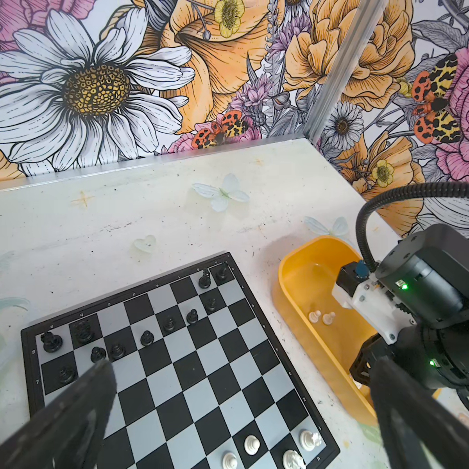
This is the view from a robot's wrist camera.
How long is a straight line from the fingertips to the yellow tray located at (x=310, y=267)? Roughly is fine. Something like 0.41 meters.
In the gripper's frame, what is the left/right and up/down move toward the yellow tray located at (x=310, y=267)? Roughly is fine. Move 0.12 meters right and 0.19 meters down.
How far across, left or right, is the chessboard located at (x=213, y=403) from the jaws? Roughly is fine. Around 0.03 meters left.
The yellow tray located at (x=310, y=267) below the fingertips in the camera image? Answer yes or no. No.
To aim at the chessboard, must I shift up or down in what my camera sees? Nudge it down.
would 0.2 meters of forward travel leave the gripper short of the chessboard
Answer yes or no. no
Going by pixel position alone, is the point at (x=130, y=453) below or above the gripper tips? The point at (x=130, y=453) appears below the gripper tips in the photo.
